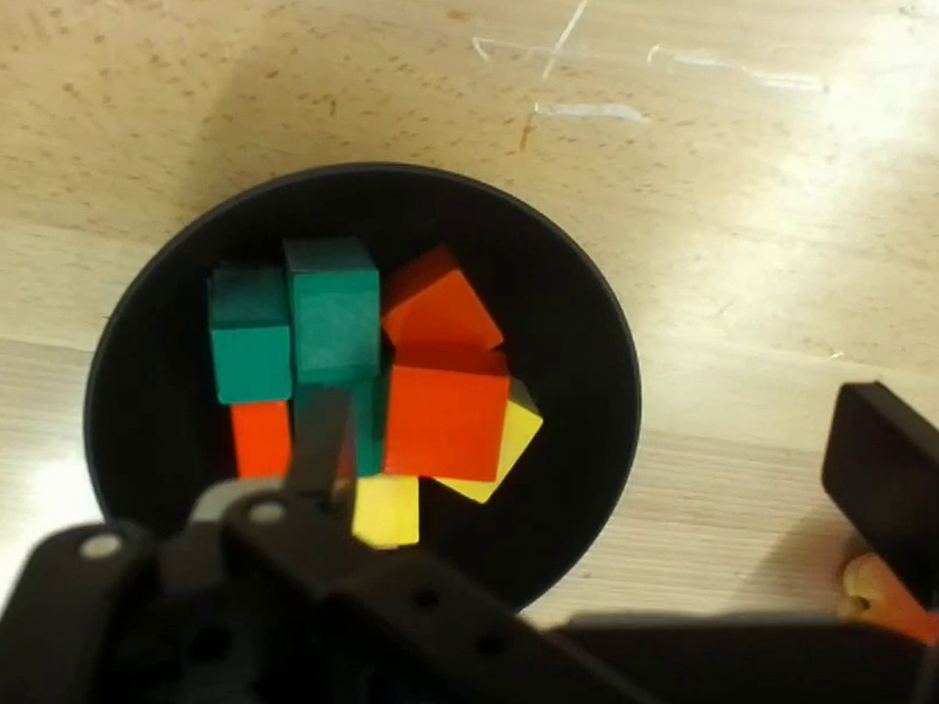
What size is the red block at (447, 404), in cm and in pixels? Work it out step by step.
True size ≈ 4.3 cm
Opposite edges: (442, 476), (452, 346)
Size in pixels = √((452 - 442)² + (476 - 346)²) = 130 px
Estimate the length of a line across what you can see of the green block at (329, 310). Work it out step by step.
True size ≈ 2.6 cm
Opposite edges: (292, 314), (379, 306)
Size in pixels = √((379 - 292)² + (314 - 306)²) = 87 px
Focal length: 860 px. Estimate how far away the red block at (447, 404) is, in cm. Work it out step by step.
Distance from the camera = focal length · true size / size in pixels = 860 · 4.3 / 130 = 28.4 cm
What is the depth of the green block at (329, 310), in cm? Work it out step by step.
Distance from the camera = focal length · true size / size in pixels = 860 · 2.6 / 87 = 25.7 cm
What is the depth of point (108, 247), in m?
0.298
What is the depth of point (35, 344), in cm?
30.7
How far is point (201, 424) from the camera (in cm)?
29.0
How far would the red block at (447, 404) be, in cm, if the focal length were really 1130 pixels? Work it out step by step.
Distance from the camera = focal length · true size / size in pixels = 1130 · 4.3 / 130 = 37.4 cm
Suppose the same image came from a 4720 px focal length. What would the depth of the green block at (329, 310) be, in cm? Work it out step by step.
Distance from the camera = focal length · true size / size in pixels = 4720 · 2.6 / 87 = 141.1 cm
